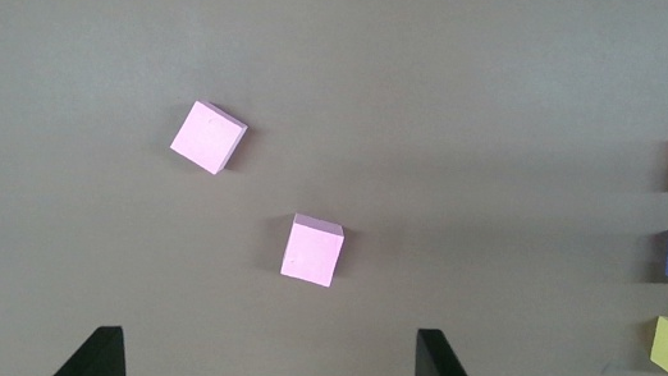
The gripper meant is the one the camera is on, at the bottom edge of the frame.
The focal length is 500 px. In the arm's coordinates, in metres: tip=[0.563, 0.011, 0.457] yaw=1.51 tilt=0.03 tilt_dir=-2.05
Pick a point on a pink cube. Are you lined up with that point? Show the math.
Pink cube: at (210, 133)
Where the gripper would land: (302, 191)
Error right in the picture ≈ -0.101 m
Error up in the picture ≈ 0.075 m
Picture right, in the arm's axes = (cos(yaw), sin(yaw)) = (cos(1.51), sin(1.51)) = (0.061, 0.998)
Picture up, in the arm's axes = (-sin(yaw), cos(yaw)) = (-0.998, 0.061)
Move = error right * picture right + error up * picture up = -0.101 * (0.061, 0.998) + 0.075 * (-0.998, 0.061) = (-0.081, -0.096) m
Target = tip + move = (0.563, 0.011) + (-0.081, -0.096) = (0.482, -0.085) m
Length of the move = sqrt((-0.081)^2 + (-0.096)^2) = 0.126 m
Lined up (within 0.02 m)? 0.126 >= 0.02, so no
